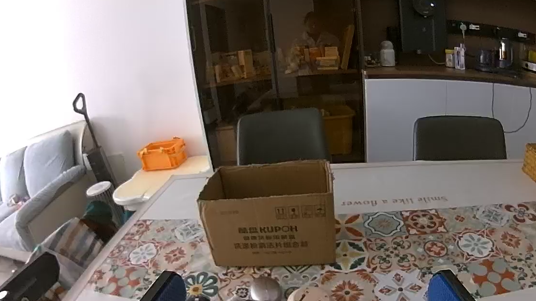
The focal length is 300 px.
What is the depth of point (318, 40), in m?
1.33
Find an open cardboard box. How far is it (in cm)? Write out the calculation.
Location: (271, 226)
Opposite edges: (199, 218), (334, 207)
Span in pixels = √((334 − 199)² + (218 − 207)²) = 135 px
True span ≈ 23.2 cm
Distance from the camera = focal length × true span ÷ span in pixels = 300 × 23.2 ÷ 135 = 51.6 cm
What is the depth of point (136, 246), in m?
0.63
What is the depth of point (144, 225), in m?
0.72
